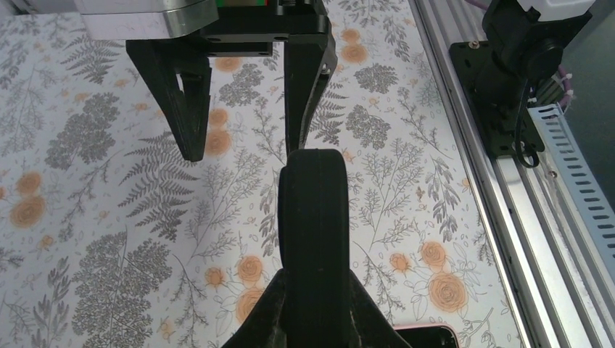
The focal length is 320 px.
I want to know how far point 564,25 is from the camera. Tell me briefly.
The range from the camera to point 564,25 is 298 millimetres.
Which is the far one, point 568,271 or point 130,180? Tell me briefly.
In this photo, of point 568,271 and point 130,180, the more distant one is point 130,180.
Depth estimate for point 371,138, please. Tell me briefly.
The camera is separated from point 371,138 by 418 millimetres.
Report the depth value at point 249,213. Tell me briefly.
Point 249,213 has a depth from the camera of 373 millimetres.
